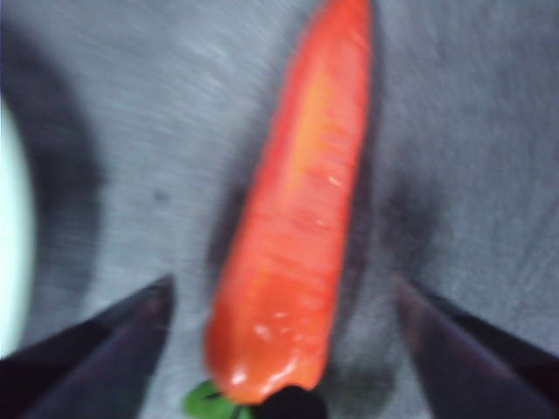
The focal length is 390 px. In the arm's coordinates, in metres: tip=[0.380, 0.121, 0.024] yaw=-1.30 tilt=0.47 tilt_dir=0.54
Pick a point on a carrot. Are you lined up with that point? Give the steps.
Carrot: pixel (292, 227)
Going straight down, the gripper lands at: (286, 284)
Error right in the image: about 0.004 m
Error up in the image: about 0.019 m
Image right, in the arm's axes = (cos(yaw), sin(yaw)) = (cos(-1.30), sin(-1.30)) = (0.267, -0.964)
Image up, in the arm's axes = (-sin(yaw), cos(yaw)) = (0.964, 0.267)
Move = error right * image right + error up * image up = 0.004 * (0.267, -0.964) + 0.019 * (0.964, 0.267) = (0.019, 0.001) m
Goal = tip + move = (0.380, 0.121) + (0.019, 0.001) = (0.399, 0.122) m
Length of the move = sqrt(0.019^2 + 0.001^2) = 0.019 m
Lined up (within 0.02 m)? 0.019 < 0.02, so yes
